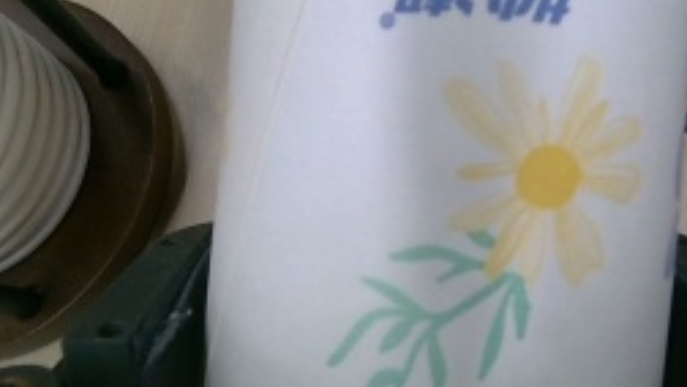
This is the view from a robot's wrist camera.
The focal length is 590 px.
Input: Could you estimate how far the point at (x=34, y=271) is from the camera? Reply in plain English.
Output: Judging by eye, the point at (x=34, y=271) is 0.152 metres from the camera.
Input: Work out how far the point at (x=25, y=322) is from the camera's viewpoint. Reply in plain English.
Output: The point at (x=25, y=322) appears at a camera distance of 0.148 metres.
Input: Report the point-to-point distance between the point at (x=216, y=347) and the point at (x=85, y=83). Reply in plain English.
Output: Measured point to point, the point at (x=216, y=347) and the point at (x=85, y=83) are 0.127 metres apart.
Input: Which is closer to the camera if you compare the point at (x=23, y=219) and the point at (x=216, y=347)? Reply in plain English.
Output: In the comparison between the point at (x=23, y=219) and the point at (x=216, y=347), the closer to the camera is the point at (x=216, y=347).
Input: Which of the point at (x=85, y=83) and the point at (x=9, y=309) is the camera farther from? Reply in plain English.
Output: Of the point at (x=85, y=83) and the point at (x=9, y=309), the more distant from the viewpoint is the point at (x=85, y=83).
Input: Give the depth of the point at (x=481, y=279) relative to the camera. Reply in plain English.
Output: The point at (x=481, y=279) appears at a camera distance of 0.051 metres.
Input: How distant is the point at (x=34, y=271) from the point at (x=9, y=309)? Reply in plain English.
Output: A straight line from the point at (x=9, y=309) to the point at (x=34, y=271) would be 0.013 metres long.
